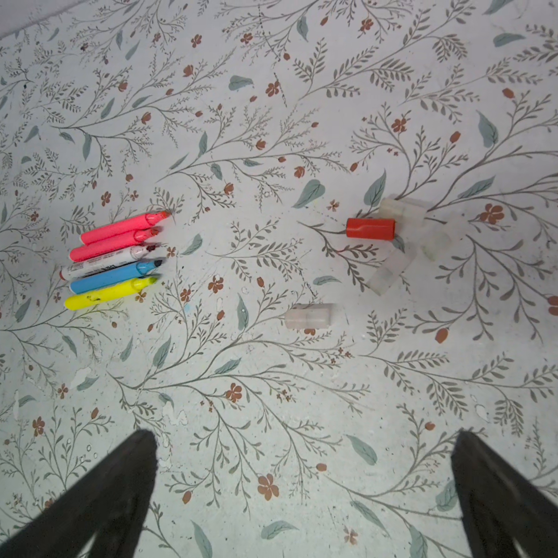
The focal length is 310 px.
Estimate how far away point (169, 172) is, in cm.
35.3
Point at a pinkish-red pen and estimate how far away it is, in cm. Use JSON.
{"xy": [148, 219], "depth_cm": 33.5}
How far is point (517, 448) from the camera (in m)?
0.203
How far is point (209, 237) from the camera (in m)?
0.319
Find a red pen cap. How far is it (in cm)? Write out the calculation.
Position in the image: (378, 229)
Edge pixels: (346, 228), (394, 230)
Span in pixels = √((394 − 346)² + (230 − 228)²) = 48 px
Physical span ≈ 3.8 cm
Distance from the camera = focal length × physical span / span in pixels = 310 × 3.8 / 48 = 24.5 cm
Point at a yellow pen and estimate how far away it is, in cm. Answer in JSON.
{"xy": [129, 287], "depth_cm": 32.4}
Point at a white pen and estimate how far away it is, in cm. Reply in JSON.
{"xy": [123, 256], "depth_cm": 33.1}
